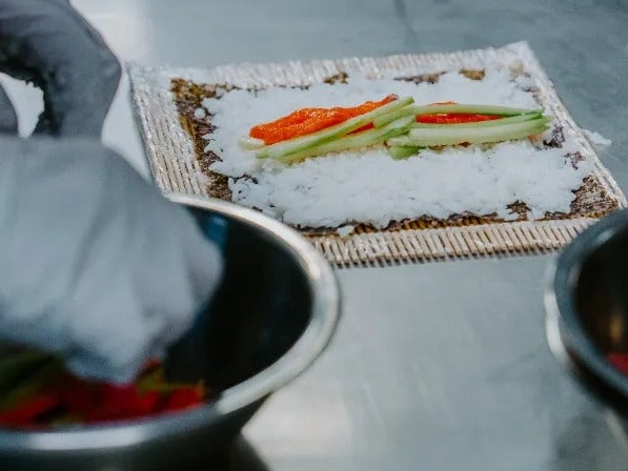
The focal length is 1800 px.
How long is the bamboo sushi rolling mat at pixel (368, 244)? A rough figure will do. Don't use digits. Twenty-five centimetres.
